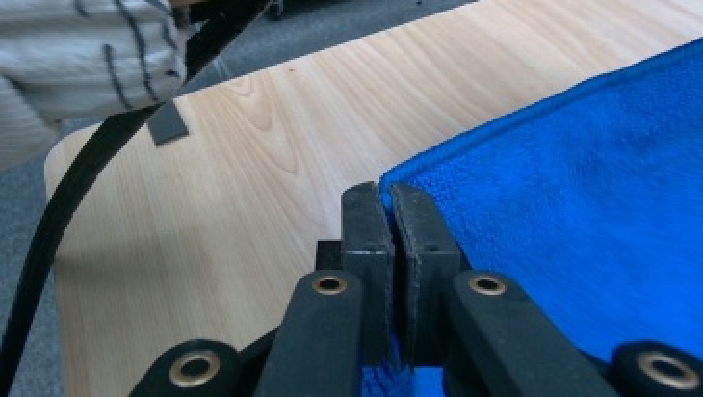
<question>Tell me how far it is between pixel (110,336) and pixel (424,139).
a) 5.3 centimetres b) 18.9 centimetres c) 10.0 centimetres</question>
<answer>b</answer>
<question>Tell me how far it is between pixel (220,297) and pixel (120,251).
a) 3.0 centimetres b) 6.0 centimetres</question>
<answer>b</answer>
<question>Tell me how far it is between pixel (584,234) and pixel (303,41).
a) 19.9 centimetres b) 122.4 centimetres c) 36.5 centimetres d) 66.8 centimetres</question>
<answer>b</answer>
<question>How far does the camera sit from pixel (110,336)?
a) 27.7 centimetres b) 18.1 centimetres</question>
<answer>b</answer>
<question>Compute the depth of pixel (185,255) in camera coordinates.
a) 20.5 centimetres b) 30.3 centimetres c) 44.9 centimetres</question>
<answer>a</answer>
